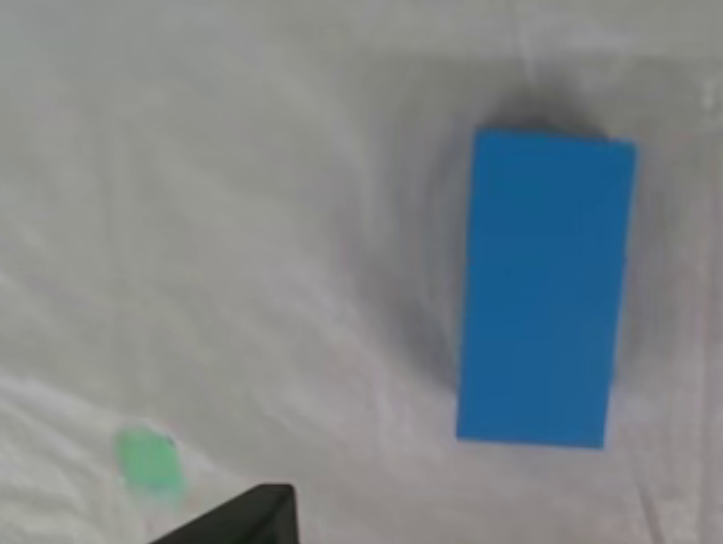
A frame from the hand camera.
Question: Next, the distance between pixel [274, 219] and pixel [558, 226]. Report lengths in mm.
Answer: Best guess: 87 mm.

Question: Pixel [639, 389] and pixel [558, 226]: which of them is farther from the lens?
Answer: That's pixel [639, 389].

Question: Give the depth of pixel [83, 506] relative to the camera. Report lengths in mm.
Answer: It's about 293 mm away.

